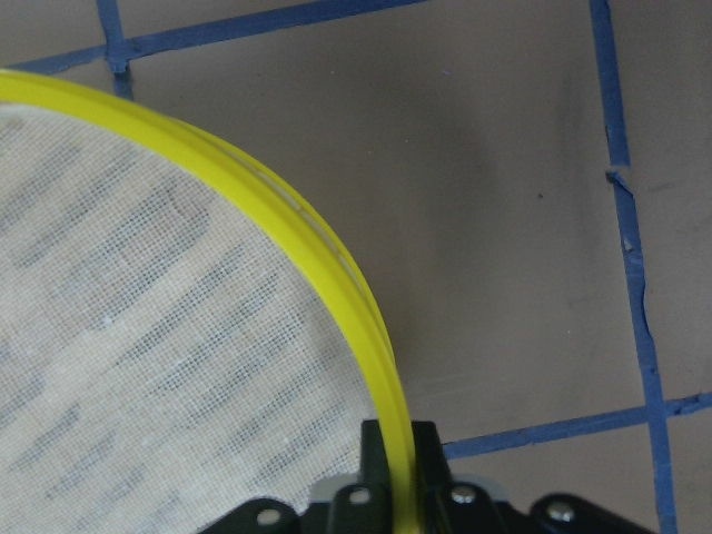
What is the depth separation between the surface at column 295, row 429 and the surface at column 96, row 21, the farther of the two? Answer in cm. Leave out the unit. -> 8.3
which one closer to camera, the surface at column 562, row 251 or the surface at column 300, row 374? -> surface at column 300, row 374
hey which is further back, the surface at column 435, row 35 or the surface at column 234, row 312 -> surface at column 435, row 35
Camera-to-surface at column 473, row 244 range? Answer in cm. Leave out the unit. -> 27.0
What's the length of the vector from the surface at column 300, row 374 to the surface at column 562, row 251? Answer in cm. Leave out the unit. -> 16.6
